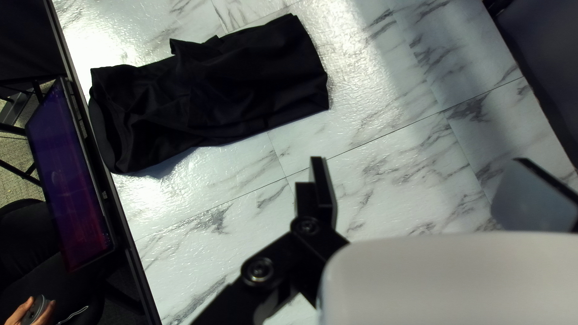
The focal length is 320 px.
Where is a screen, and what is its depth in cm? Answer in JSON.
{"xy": [69, 181], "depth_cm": 61.6}
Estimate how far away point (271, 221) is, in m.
0.572
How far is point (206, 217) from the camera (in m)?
0.582
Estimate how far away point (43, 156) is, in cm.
64.0
